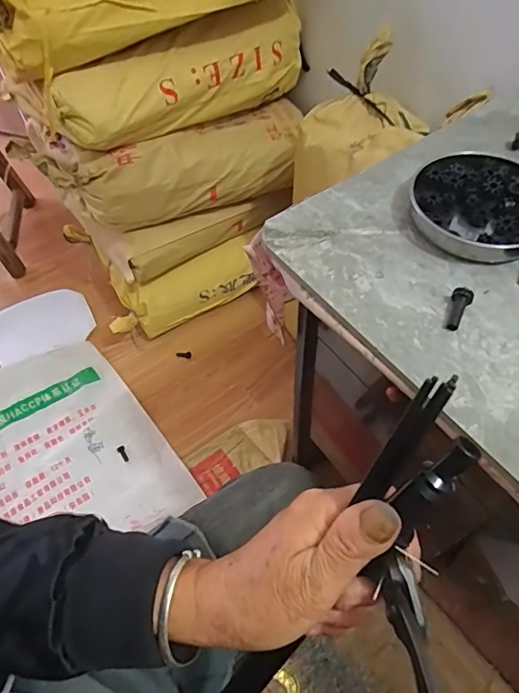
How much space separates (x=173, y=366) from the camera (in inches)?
52.81

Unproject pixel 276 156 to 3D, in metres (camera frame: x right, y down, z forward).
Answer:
(0.042, -0.459, 1.177)

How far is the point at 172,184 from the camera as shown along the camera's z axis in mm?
1109

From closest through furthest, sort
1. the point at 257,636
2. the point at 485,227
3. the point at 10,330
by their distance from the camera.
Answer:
the point at 257,636 < the point at 485,227 < the point at 10,330

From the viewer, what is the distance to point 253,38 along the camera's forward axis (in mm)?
1060

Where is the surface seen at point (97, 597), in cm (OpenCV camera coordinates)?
(-8.6, 13.4, 26.1)

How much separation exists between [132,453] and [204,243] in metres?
0.57

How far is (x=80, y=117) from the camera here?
2.982ft

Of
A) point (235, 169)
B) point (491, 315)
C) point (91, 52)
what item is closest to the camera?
point (491, 315)

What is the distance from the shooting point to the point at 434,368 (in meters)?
0.39

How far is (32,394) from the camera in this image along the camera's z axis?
1294 mm

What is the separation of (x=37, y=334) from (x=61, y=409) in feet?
1.00

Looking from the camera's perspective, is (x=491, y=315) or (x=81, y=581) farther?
(x=491, y=315)

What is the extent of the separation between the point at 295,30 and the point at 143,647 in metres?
1.28

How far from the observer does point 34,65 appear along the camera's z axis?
874 millimetres

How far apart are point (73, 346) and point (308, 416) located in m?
0.87

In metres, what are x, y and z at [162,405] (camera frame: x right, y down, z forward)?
(-0.251, 0.155, 1.267)

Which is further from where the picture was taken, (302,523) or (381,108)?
(381,108)

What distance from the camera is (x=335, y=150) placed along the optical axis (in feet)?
2.92

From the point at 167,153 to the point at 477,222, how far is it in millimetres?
787

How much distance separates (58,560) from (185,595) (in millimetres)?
72

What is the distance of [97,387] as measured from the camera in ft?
4.27
